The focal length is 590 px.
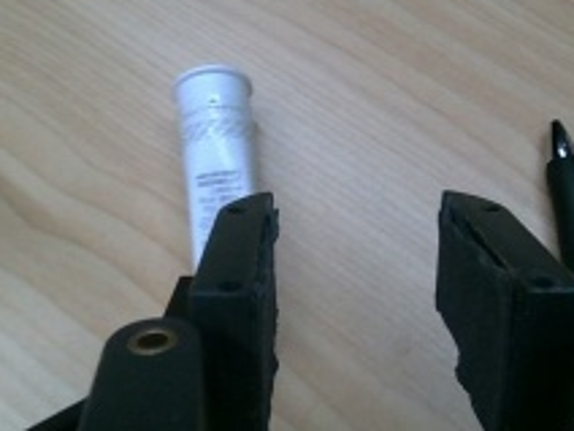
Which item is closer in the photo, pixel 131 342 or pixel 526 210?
pixel 131 342

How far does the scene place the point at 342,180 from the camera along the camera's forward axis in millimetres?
196

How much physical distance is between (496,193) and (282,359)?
88mm

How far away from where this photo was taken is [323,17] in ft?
0.73

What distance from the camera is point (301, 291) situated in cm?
18.1

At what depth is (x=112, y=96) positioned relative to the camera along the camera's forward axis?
8.39 inches

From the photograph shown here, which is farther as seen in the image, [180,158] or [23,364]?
[180,158]

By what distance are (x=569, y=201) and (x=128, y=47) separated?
6.47 inches

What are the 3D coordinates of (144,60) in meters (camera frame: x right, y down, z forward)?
(-0.053, -0.057, 0.219)

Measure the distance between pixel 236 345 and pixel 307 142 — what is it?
0.14 m

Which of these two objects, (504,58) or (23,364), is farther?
(504,58)

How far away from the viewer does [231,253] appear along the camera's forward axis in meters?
0.08

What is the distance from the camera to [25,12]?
231 millimetres

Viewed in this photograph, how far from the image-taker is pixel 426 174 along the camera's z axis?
195 millimetres

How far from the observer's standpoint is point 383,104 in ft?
0.68

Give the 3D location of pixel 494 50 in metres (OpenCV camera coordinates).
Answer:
(0.077, -0.062, 0.215)

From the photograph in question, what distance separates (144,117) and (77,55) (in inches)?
1.58

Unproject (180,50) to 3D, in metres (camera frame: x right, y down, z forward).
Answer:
(-0.040, -0.062, 0.220)

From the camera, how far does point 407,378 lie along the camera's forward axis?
0.17 metres

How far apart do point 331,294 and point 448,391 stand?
0.143 feet

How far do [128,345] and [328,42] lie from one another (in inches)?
6.82

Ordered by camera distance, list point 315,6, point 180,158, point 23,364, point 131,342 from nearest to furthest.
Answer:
point 131,342, point 23,364, point 180,158, point 315,6

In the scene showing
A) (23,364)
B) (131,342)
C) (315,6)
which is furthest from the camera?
(315,6)
